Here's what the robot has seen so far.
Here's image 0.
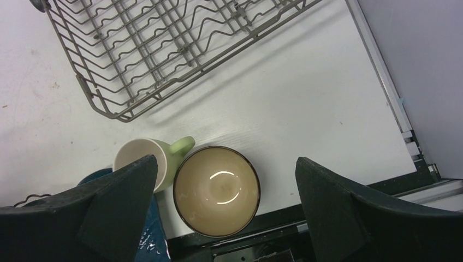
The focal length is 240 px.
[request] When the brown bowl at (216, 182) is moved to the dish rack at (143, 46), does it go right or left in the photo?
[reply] left
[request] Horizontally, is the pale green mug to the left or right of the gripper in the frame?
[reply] left
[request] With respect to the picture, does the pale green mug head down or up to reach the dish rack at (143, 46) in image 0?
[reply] up
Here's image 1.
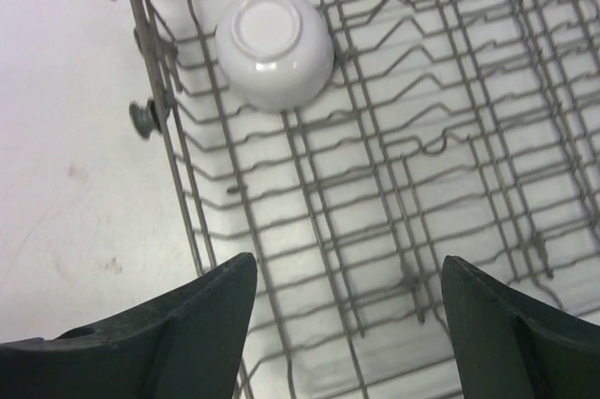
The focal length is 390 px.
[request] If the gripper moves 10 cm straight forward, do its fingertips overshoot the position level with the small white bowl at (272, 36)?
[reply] no
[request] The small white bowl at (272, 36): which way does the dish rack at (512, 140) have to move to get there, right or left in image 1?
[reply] left
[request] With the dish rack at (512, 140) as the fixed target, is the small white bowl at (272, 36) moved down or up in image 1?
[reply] down
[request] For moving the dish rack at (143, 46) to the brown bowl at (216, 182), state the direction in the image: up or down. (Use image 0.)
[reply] down
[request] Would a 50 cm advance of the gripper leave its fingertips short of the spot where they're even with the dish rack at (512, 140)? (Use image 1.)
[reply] no
